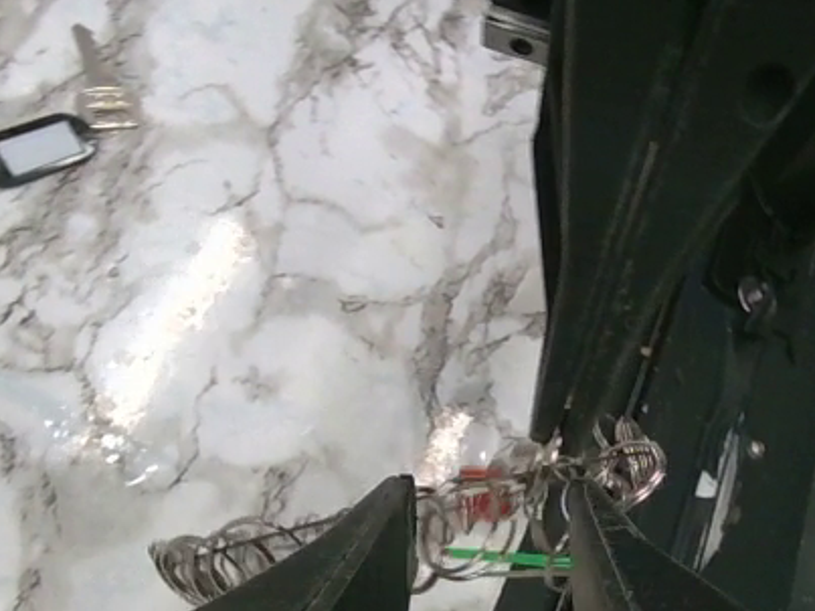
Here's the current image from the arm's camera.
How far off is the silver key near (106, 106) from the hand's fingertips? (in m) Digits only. 0.303
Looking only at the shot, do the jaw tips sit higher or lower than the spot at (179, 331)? lower
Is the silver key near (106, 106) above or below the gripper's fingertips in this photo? above
